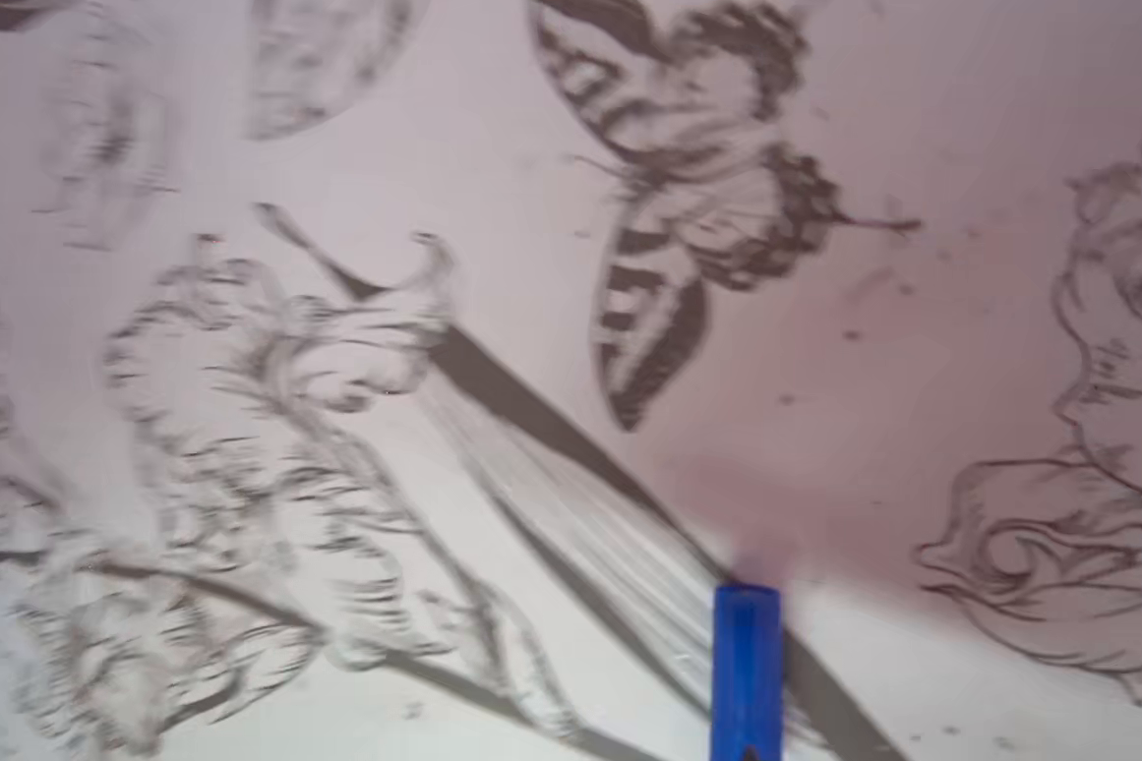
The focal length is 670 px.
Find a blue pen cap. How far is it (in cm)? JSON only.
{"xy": [748, 673], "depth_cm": 12.9}
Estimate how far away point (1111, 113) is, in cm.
11.7
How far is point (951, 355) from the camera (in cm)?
12.5
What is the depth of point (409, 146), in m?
0.158
